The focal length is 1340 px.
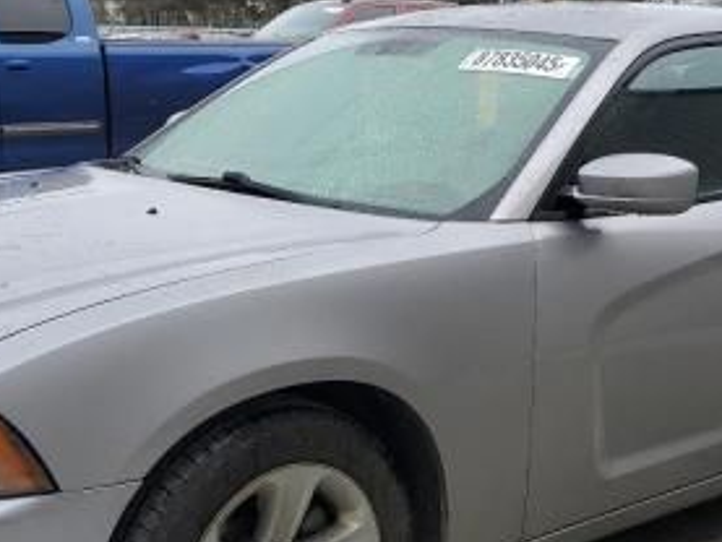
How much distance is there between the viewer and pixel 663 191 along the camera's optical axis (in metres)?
3.03

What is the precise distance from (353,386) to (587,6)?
161 centimetres

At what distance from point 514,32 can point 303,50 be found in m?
0.77

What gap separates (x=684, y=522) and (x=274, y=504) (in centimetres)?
188

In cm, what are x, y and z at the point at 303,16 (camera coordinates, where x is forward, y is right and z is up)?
(1294, -54, 239)

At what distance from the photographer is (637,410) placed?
3304 mm

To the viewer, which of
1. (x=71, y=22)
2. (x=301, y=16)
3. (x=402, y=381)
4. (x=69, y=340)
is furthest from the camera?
(x=301, y=16)

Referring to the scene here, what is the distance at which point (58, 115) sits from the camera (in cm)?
810

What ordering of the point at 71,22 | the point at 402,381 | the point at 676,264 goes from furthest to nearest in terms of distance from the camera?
the point at 71,22
the point at 676,264
the point at 402,381

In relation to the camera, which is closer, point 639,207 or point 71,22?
point 639,207

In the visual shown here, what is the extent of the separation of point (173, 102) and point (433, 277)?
19.5 ft

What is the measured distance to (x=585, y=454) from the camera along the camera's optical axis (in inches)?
126

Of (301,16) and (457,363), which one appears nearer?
(457,363)

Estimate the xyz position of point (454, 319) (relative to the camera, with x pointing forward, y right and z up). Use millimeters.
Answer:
(2901, 203, -105)

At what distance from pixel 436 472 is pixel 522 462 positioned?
252 millimetres

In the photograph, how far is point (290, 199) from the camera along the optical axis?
3.28m

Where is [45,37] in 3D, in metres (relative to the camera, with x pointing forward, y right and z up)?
(8.15, -1.88, 1.39)

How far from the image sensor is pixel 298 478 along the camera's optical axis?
265 cm

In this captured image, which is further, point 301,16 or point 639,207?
point 301,16

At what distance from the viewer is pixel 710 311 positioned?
3444 millimetres

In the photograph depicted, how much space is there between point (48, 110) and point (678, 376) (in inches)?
216

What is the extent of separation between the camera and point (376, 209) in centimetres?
315

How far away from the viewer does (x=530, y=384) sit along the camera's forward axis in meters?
3.05
